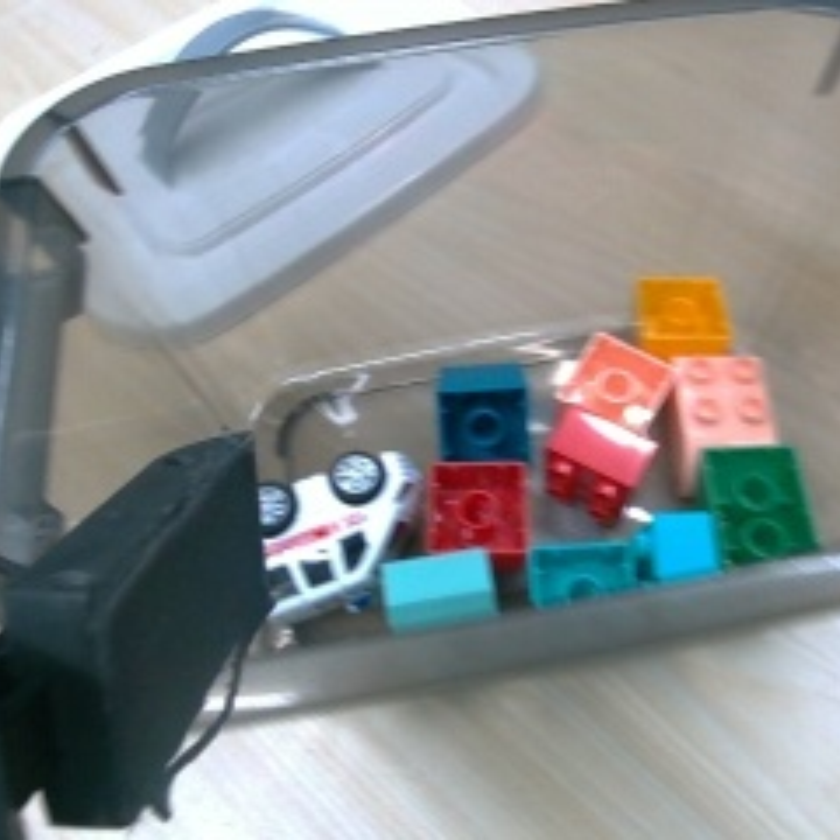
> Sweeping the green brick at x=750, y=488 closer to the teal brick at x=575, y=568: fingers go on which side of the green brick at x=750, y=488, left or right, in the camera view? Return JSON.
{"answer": "right"}
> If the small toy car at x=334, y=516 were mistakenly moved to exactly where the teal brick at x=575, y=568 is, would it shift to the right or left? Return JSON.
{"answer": "right"}
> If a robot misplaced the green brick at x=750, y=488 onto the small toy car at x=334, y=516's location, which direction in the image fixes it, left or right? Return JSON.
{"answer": "right"}
